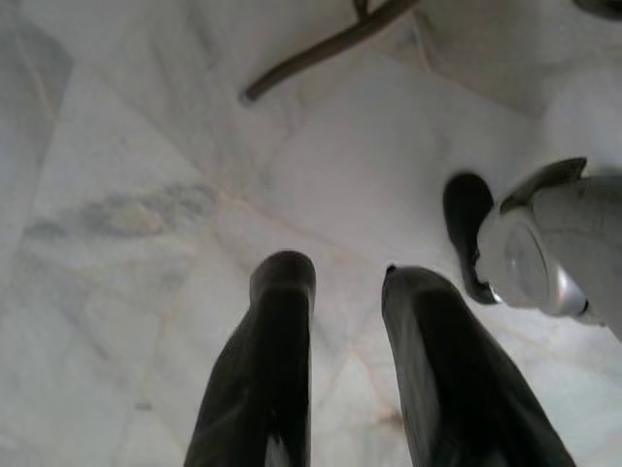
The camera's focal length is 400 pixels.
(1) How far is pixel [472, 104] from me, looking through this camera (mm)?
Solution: 577 mm
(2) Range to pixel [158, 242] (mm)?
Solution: 684 mm
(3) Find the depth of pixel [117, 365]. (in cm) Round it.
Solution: 74 cm
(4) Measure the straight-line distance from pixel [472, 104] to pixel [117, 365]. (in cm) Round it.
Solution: 76 cm
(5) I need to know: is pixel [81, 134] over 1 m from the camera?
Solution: Nope
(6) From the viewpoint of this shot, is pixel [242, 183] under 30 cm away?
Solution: Nope
